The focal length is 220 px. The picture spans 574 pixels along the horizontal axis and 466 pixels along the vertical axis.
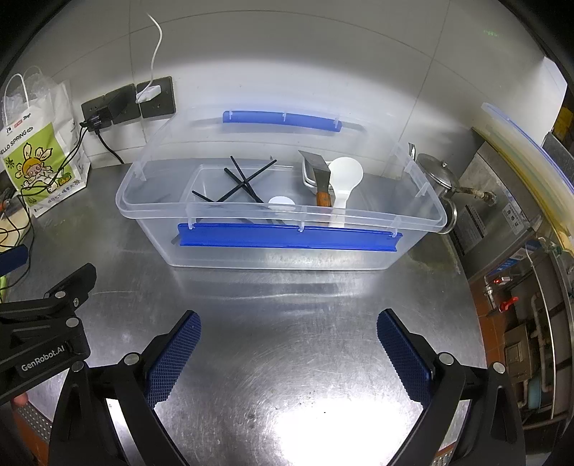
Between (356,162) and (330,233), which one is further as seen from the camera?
(356,162)

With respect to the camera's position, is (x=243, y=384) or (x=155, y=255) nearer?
(x=243, y=384)

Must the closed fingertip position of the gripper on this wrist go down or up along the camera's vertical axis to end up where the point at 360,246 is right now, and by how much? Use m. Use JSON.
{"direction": "up", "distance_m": 0.037}

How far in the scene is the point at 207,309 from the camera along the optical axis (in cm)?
26.2

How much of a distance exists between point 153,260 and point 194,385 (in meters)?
0.189

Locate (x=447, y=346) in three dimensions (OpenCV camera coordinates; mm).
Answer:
(257, 156, 251)

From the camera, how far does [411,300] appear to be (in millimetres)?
294

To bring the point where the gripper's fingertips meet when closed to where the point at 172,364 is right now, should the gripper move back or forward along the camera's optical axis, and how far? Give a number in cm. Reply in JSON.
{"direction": "back", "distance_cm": 5.8}

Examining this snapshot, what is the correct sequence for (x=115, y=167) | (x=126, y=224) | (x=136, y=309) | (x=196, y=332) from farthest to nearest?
(x=115, y=167)
(x=126, y=224)
(x=136, y=309)
(x=196, y=332)

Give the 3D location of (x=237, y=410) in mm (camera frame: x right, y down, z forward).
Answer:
(-51, 183, 195)

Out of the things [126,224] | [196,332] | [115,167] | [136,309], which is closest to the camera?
[196,332]

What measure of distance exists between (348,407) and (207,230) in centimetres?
25.1

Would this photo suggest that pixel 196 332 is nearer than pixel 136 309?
Yes

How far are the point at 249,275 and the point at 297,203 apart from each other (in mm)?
159

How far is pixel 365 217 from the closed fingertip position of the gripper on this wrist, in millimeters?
114

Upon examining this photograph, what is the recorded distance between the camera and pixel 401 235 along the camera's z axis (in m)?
0.210

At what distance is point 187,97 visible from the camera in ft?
1.102

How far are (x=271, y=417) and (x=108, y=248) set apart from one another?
13.93 inches

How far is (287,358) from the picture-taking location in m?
0.237

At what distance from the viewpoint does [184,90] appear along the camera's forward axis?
1.058 feet

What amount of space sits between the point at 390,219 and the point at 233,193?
0.273 m

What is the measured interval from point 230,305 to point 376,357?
0.662ft

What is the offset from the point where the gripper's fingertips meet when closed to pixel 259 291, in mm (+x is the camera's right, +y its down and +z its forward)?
(-33, 22, 154)

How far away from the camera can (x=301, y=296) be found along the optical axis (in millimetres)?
286

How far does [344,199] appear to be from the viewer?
320mm

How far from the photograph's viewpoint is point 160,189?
0.296 metres

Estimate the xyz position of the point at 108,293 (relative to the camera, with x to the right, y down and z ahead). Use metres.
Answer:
(-0.261, 0.070, 0.249)
